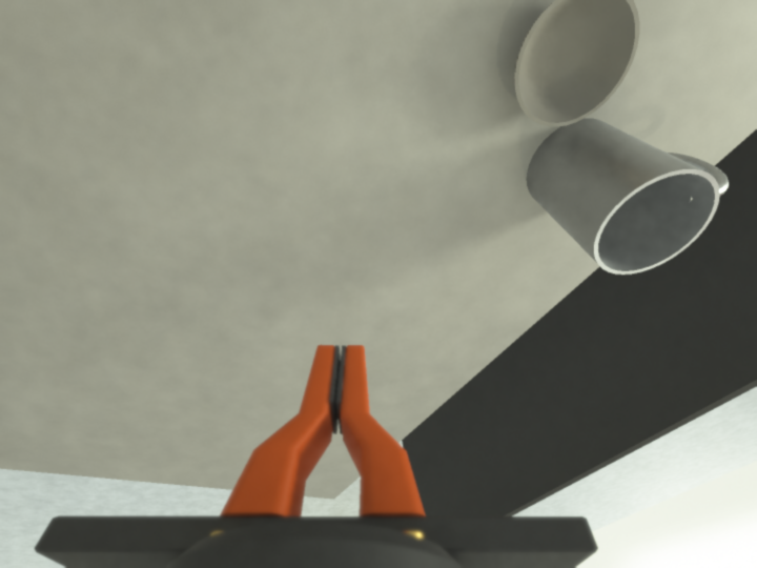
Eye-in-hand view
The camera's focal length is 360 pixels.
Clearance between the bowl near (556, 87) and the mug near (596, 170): 1.3 cm
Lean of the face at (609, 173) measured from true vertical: 0 degrees
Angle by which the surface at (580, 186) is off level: 90 degrees
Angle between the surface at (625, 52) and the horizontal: 66 degrees
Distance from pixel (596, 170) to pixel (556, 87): 8.3 cm
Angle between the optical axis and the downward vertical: 41 degrees
